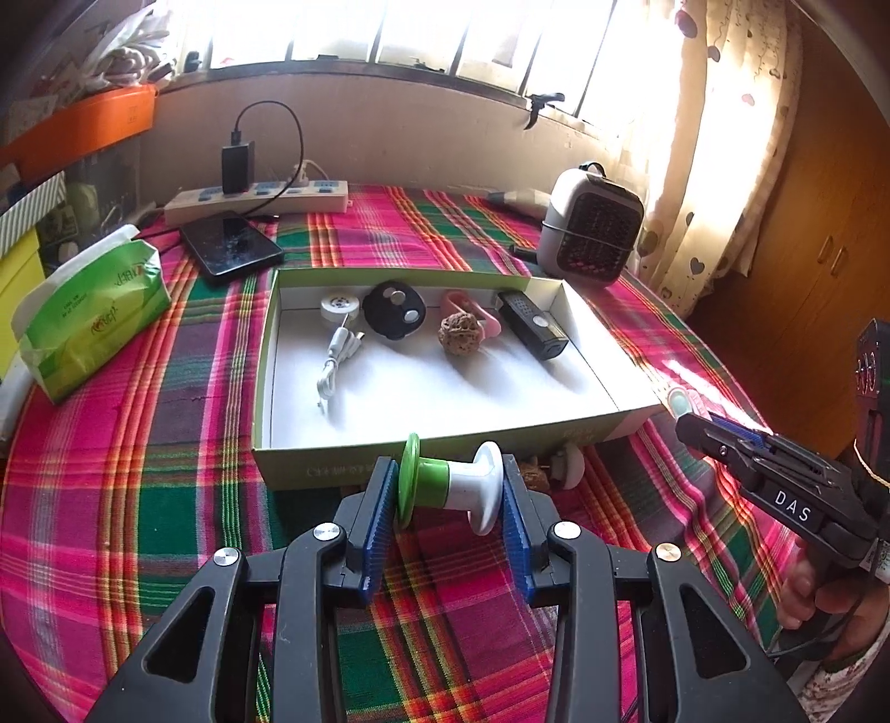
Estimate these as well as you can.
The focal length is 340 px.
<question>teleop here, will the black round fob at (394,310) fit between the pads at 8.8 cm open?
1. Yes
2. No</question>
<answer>1. Yes</answer>
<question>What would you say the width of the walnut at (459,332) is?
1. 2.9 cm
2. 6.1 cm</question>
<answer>1. 2.9 cm</answer>
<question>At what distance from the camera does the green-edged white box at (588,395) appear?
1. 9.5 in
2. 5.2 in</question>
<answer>1. 9.5 in</answer>
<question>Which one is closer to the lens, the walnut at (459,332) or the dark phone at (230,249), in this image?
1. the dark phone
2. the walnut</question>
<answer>2. the walnut</answer>
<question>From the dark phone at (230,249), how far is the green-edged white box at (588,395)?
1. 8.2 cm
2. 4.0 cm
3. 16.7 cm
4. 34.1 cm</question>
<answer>4. 34.1 cm</answer>
